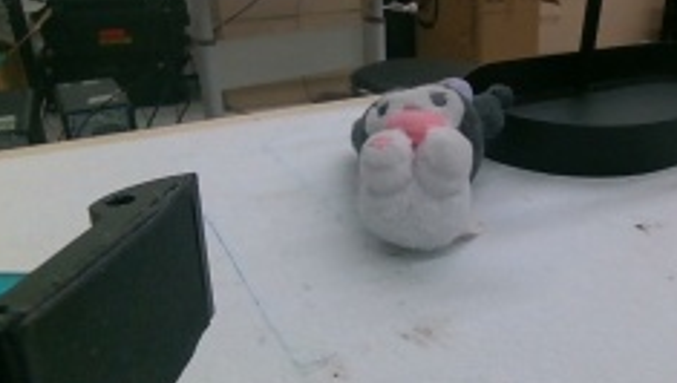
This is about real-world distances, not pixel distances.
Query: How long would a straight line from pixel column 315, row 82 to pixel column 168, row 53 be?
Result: about 72 centimeters
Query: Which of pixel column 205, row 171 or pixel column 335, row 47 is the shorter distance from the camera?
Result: pixel column 205, row 171
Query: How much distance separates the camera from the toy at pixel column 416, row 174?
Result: about 25 centimeters
